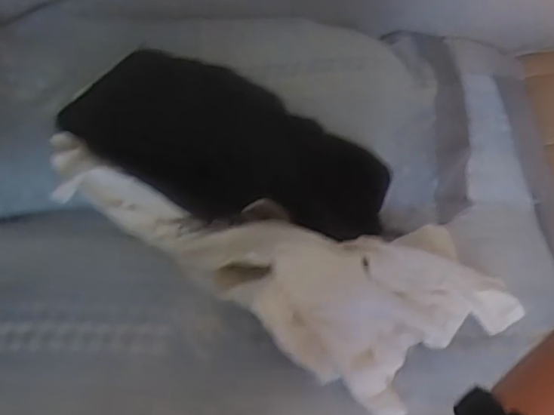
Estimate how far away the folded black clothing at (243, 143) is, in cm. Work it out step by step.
Opposite edges: (105, 74), (377, 234)
Real size ≈ 35.1 cm
Apparent size = sqrt((377 - 105)^2 + (234 - 74)^2) = 316 px
Focal length ≈ 580 px
Distance = focal length * real size / apparent size = 580 * 35.1 / 316 = 64.4 cm
